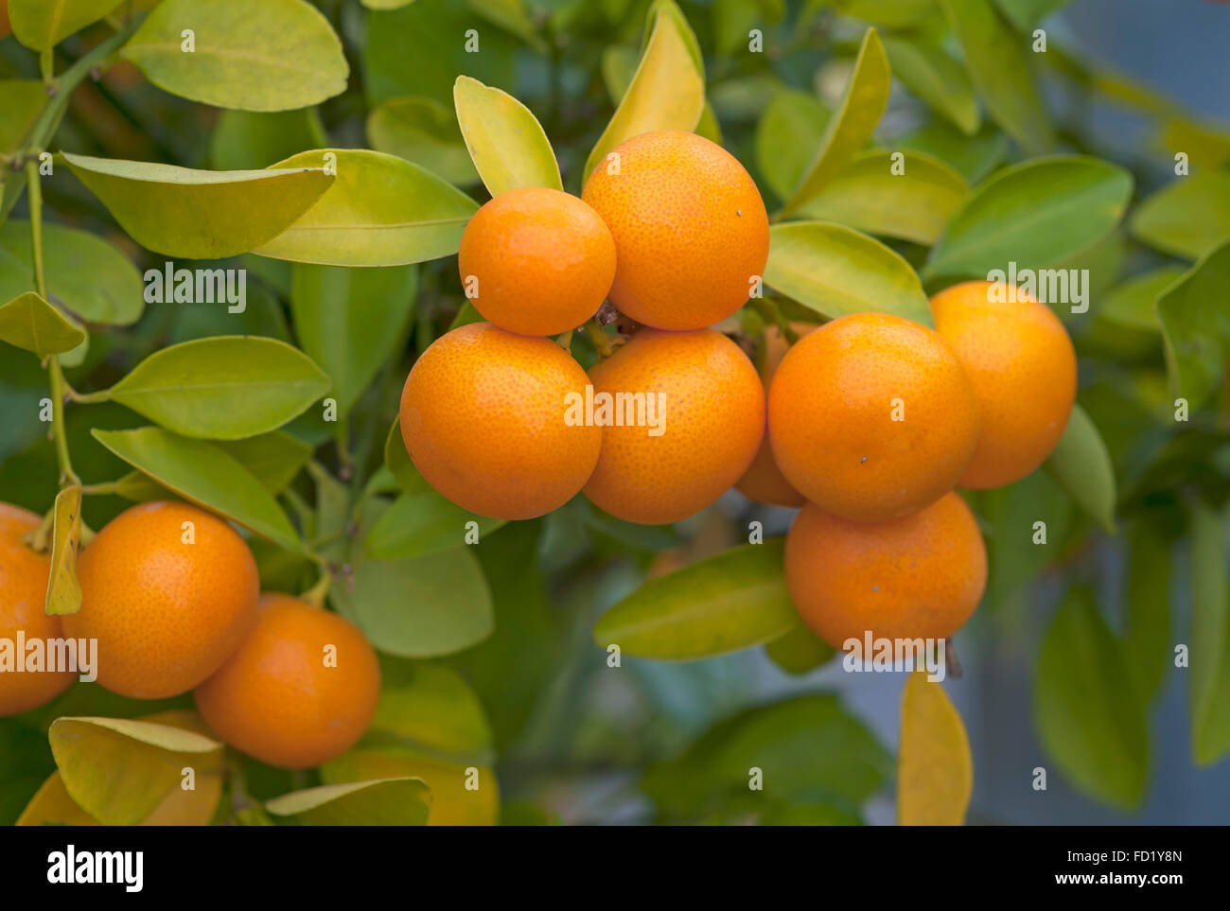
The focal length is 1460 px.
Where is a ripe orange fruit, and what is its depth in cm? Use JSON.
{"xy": [872, 417], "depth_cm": 27.5}
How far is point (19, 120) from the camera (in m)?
0.308
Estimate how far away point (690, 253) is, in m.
0.267
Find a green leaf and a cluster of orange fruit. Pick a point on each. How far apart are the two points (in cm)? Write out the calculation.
Green leaf: pixel (201, 204), depth ≈ 25.8 cm
Cluster of orange fruit: pixel (716, 406), depth ≈ 27.3 cm
Difference in the image plane ≈ 9.9 cm
Depth difference = 27.3 − 25.8 = 1.5 cm
Distance = √(difference in the image plane² + depth difference²) = √(9.9² + 1.5²) = 10.0 cm
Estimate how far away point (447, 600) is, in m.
0.324
